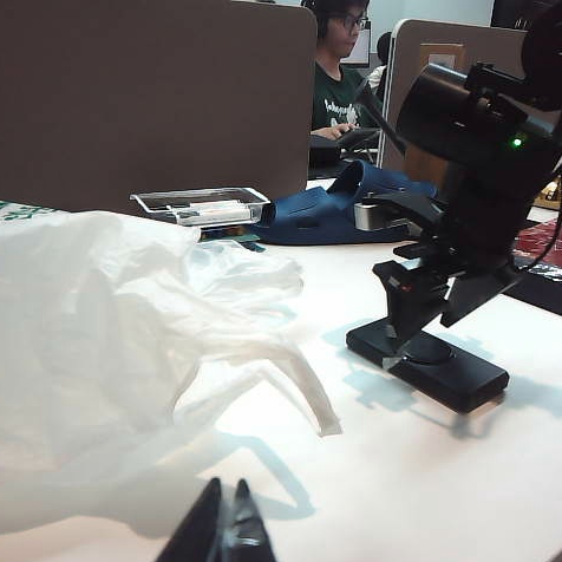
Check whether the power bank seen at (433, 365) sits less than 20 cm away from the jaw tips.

no

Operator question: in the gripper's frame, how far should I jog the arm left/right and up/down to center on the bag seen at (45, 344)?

12.6 cm left; 9.9 cm down

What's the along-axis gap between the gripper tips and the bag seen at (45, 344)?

18.6 cm

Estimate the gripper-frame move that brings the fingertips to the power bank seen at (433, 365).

14.3 cm right; 21.4 cm down; 31.9 cm forward

